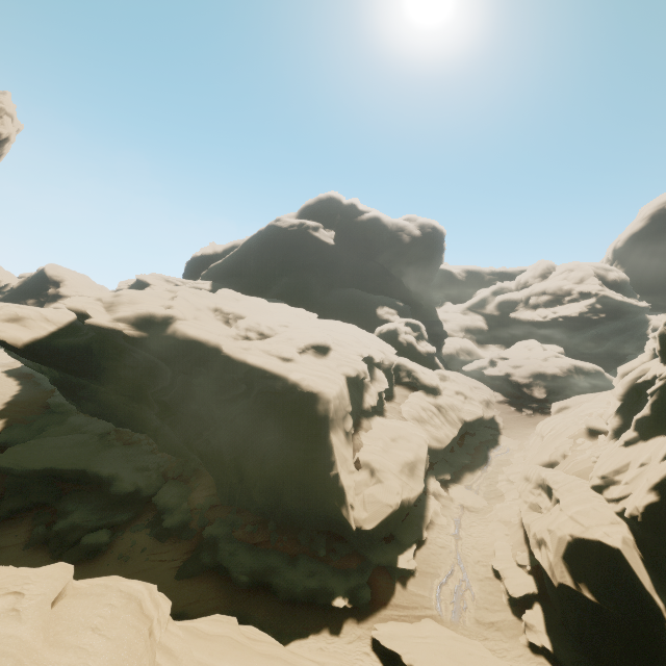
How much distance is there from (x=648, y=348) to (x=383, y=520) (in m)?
21.2

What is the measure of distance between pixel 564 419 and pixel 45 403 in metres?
58.9

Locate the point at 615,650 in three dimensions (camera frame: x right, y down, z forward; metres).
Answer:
(11.16, 12.56, 13.16)

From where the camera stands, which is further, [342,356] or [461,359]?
[461,359]

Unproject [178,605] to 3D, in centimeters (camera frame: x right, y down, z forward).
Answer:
(-773, 1361, 1666)

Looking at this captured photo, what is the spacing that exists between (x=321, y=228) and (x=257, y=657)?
2475 inches

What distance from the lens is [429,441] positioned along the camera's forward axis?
93.8 ft

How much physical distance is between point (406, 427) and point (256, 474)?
1276cm

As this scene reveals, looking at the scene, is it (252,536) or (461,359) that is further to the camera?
(461,359)

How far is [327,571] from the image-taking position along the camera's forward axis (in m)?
17.2

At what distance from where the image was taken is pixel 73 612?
16.7ft

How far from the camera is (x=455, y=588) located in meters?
17.5

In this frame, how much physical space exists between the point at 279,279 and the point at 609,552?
52.0 metres

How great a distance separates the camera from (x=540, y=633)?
1514 cm

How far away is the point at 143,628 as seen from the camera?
5234 millimetres

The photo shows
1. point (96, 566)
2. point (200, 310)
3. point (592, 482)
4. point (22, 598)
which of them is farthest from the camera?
point (200, 310)

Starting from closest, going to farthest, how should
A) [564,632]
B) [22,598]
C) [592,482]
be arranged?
[22,598] < [564,632] < [592,482]

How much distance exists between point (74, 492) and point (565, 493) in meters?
35.1

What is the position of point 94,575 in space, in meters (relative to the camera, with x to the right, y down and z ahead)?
(-13.99, 14.23, 19.50)

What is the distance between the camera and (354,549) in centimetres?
1830

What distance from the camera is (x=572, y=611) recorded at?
1452 cm

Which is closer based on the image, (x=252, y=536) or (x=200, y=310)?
(x=252, y=536)

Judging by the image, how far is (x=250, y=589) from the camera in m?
16.8
